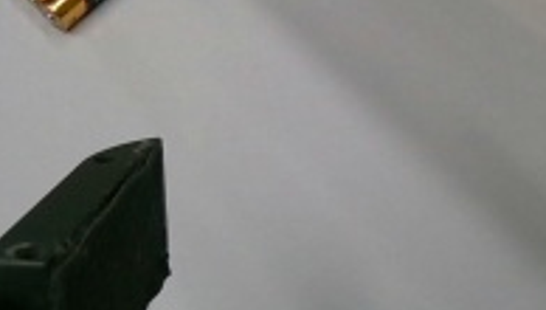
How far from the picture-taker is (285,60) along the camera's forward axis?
231 millimetres

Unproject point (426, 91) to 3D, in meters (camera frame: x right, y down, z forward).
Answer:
(0.055, -0.023, 0.214)

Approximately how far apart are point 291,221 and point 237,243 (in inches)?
0.71

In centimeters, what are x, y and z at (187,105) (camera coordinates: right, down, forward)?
(-3.1, -1.8, 22.6)

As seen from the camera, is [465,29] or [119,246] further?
[465,29]

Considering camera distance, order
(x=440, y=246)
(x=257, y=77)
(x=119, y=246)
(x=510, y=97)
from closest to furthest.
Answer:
(x=119, y=246)
(x=440, y=246)
(x=510, y=97)
(x=257, y=77)

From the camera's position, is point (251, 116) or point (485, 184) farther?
point (251, 116)

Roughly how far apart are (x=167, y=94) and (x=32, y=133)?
0.051 metres

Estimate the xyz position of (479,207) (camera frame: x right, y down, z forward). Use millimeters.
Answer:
(65, 16, 187)

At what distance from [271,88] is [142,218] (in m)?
0.141

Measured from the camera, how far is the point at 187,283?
0.621 feet

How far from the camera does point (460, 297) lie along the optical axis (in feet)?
0.570

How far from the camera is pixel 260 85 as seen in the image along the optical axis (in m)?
0.226

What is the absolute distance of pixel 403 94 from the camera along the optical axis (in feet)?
0.704

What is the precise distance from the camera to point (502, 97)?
208 millimetres

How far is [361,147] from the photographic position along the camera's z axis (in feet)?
0.673

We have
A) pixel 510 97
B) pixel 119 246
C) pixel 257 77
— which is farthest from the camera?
pixel 257 77

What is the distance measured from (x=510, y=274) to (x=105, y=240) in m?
0.134

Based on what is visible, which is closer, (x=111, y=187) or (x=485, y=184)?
(x=111, y=187)

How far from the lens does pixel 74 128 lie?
22.8 cm

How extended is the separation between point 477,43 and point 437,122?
0.040 metres

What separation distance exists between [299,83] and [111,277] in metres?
0.153

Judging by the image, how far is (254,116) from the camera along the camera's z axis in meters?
0.219
